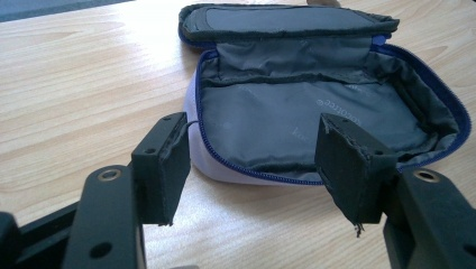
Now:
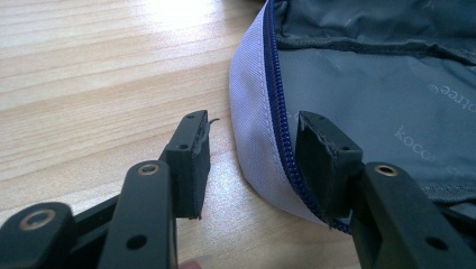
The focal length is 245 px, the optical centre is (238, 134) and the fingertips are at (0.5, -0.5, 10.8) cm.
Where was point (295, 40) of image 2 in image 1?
[226, 80]
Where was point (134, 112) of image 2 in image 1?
[124, 135]
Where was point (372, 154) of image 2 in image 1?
[278, 148]
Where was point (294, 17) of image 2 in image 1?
[225, 66]
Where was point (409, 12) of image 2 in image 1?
[299, 56]
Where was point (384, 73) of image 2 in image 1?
[288, 95]
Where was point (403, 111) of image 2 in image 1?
[301, 119]
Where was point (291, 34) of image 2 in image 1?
[225, 76]
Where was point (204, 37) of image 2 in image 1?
[168, 83]
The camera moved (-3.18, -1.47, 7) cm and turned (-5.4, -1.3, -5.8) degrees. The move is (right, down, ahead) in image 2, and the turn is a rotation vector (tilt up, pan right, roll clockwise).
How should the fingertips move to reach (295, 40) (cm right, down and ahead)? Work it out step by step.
Match in image 1: (226, 80)
Lens distortion: small
Corrected for the turn = (226, 80) rotated by (5.4, 1.3, 5.8) degrees = (238, 55)
Parallax in x = 238 - 295 = -57 px
Pixels from centre = 238 - 238 = 0 px
Depth = (focal length · move right - pixels from centre · move ahead) / parallax = (245 · (-3.18) - 0 · 7) / (-57) = (-779.1 - 0) / (-57) = -779.1 / (-57) = 13.7 cm
Right of the camera = (x - centre x) · depth / focal length = (295 - 238) · 13.7 / 245 = 3.2 cm
Down from the camera = (y - centre y) · depth / focal length = (40 - 134) · 13.7 / 245 = -5.3 cm
From the fingertips = (right, down, depth) - fingertips = (3.2, -5.3, 13.7) - (0.5, -0.5, 10.8) = (2.7, -4.8, 2.9) cm
If I closed now, would that point be between the fingertips? no
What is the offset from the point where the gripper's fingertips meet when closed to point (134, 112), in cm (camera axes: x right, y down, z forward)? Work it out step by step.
Match in image 1: (124, 135)
Lens distortion: small, but the parallax is too slight for a reliable depth
Estimated depth ≈ 12.2 cm
Right of the camera = (x - centre x) · depth / focal length = (134 - 238) · 12.2 / 245 = -5.2 cm
Down from the camera = (y - centre y) · depth / focal length = (112 - 134) · 12.2 / 245 = -1.1 cm
From the fingertips = (right, down, depth) - fingertips = (-5.2, -1.1, 12.2) - (0.5, -0.5, 10.8) = (-5.7, -0.6, 1.4) cm
If I closed now, would that point be between the fingertips? no
